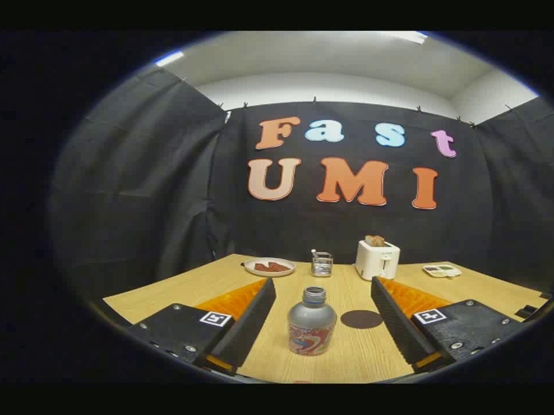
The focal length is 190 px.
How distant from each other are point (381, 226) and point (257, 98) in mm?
1190

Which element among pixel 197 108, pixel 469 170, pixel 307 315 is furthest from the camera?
pixel 197 108

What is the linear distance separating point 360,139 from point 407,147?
0.248 metres

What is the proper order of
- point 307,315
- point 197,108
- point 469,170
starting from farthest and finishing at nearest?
point 197,108 → point 469,170 → point 307,315

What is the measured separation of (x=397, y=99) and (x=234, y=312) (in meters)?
1.422

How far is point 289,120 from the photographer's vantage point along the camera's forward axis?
915mm

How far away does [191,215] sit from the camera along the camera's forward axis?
93.0 centimetres

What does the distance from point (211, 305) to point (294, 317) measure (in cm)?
16.4

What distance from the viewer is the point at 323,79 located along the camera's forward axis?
3.279 ft

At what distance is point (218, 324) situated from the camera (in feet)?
0.223

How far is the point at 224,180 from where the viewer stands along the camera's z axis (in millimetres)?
987

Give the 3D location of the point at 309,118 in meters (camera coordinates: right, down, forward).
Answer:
(0.148, -0.540, 0.884)

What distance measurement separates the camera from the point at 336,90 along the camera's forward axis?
0.966 m

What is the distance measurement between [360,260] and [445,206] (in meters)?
0.551

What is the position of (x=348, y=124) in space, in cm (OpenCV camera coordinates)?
(33.7, -48.8, 82.2)

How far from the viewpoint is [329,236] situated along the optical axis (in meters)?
0.810

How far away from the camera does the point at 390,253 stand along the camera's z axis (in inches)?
20.75

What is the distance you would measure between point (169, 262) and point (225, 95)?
1.316 m

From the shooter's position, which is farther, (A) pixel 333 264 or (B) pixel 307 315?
(A) pixel 333 264

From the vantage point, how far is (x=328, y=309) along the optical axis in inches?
8.23

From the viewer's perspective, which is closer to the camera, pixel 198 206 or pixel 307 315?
pixel 307 315

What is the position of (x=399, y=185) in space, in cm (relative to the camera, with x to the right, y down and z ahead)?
(54.7, -12.1, 72.6)

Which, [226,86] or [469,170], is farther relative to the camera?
[226,86]
